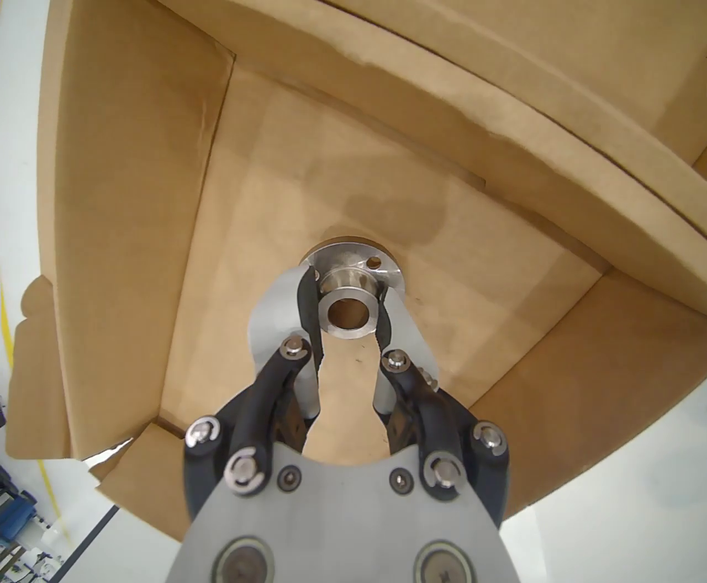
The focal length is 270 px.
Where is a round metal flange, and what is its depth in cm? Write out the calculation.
Pixel: (354, 268)
Opposite edges: (344, 238), (370, 332)
Span in pixels = sqrt((370 - 344)^2 + (332 - 238)^2) = 98 px
Actual span: about 4.7 cm
Distance = focal length * actual span / span in pixels = 270 * 4.7 / 98 = 12.9 cm
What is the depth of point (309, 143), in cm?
12.5
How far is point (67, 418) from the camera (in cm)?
17.7
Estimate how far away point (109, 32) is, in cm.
7.9
